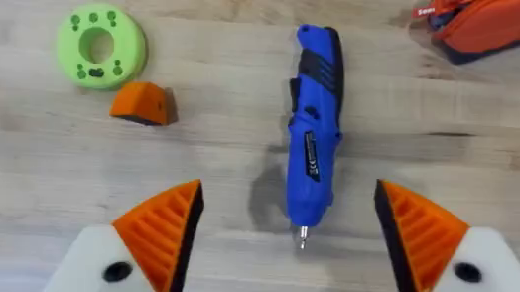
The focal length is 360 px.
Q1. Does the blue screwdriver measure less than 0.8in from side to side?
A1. No.

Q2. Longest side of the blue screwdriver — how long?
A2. Approximately 7.8in.

